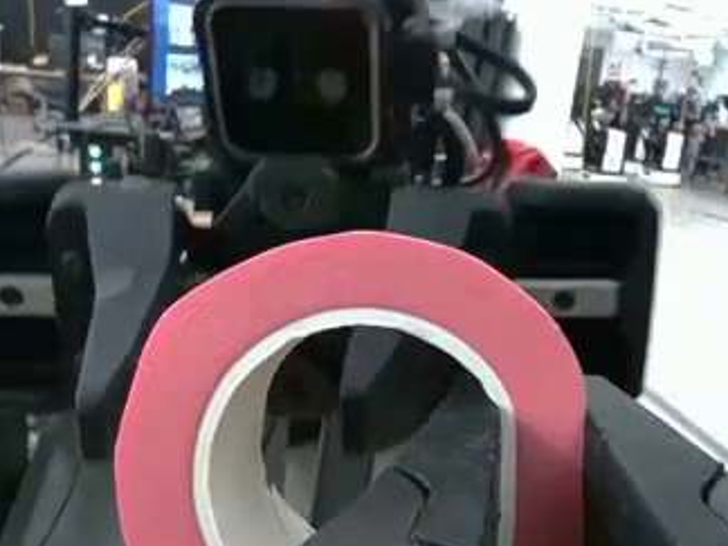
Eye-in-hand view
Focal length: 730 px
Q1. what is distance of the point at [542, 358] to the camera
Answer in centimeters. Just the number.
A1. 8.8

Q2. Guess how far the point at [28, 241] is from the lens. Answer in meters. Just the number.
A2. 0.197

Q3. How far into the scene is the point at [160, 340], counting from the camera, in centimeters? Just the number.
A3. 9.6

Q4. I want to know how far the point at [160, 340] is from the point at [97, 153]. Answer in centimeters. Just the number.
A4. 384.9

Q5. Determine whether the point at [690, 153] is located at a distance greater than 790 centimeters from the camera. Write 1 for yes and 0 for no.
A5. 0

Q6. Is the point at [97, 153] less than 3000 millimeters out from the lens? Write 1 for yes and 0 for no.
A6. 0

